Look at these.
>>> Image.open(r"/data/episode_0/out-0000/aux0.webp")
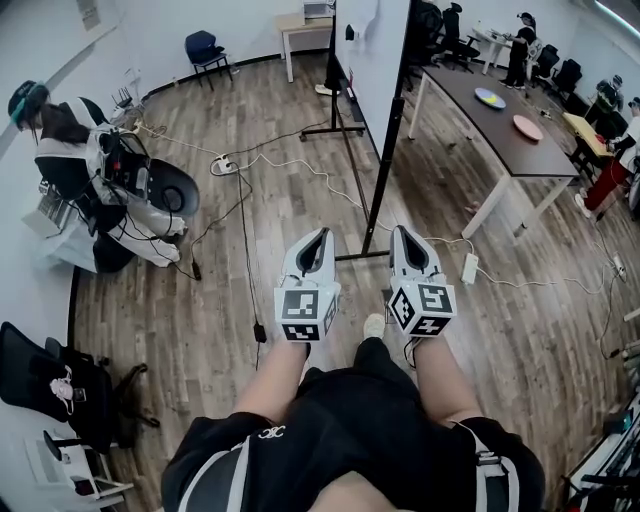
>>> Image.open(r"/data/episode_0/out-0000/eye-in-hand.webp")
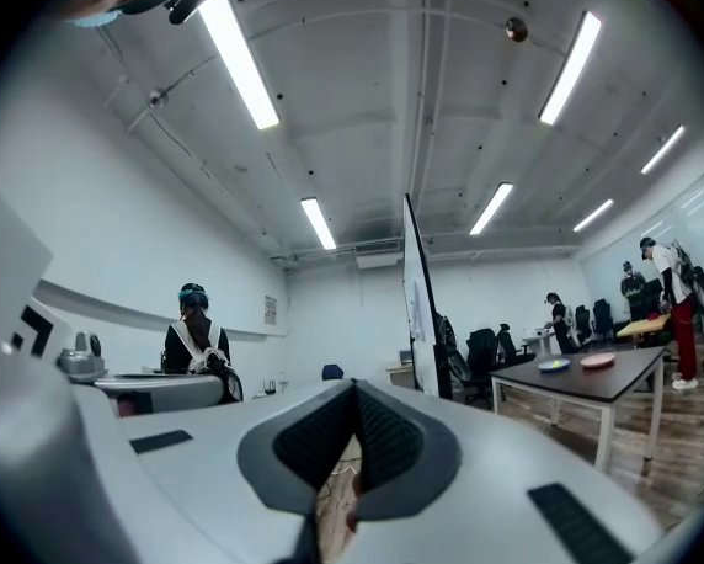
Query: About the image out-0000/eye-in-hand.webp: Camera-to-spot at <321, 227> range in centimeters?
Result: 254 centimeters
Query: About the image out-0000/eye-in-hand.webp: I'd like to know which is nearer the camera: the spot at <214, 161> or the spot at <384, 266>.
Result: The spot at <214, 161>
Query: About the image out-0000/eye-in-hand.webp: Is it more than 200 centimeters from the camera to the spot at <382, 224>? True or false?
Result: True
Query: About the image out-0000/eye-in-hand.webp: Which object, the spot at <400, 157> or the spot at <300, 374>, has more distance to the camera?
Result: The spot at <300, 374>
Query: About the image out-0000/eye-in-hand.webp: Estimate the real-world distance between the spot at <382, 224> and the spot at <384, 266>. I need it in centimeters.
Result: 102 centimeters
